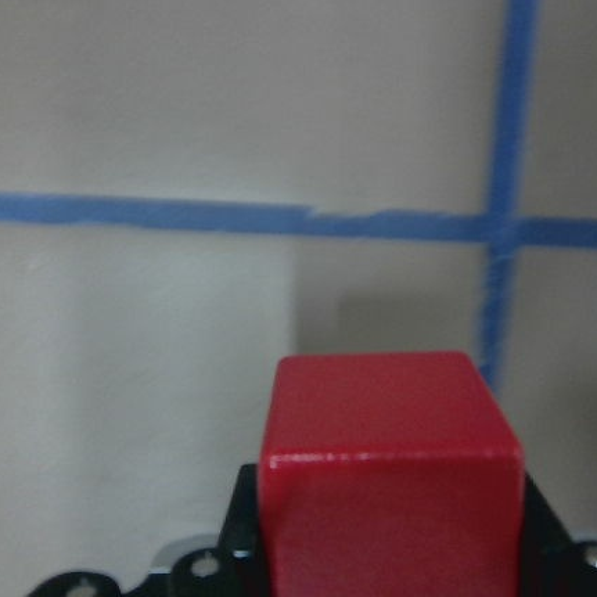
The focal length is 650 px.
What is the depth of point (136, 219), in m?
0.22
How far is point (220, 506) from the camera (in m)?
0.24
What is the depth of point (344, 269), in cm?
22.5
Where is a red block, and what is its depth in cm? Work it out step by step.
Position in the image: (391, 475)
Edge pixels: (259, 474), (522, 474)
Size in pixels = 522 - 259 = 263 px
Physical size ≈ 5.2 cm
Distance = focal length · physical size / size in pixels = 650 · 5.2 / 263 = 12.9 cm
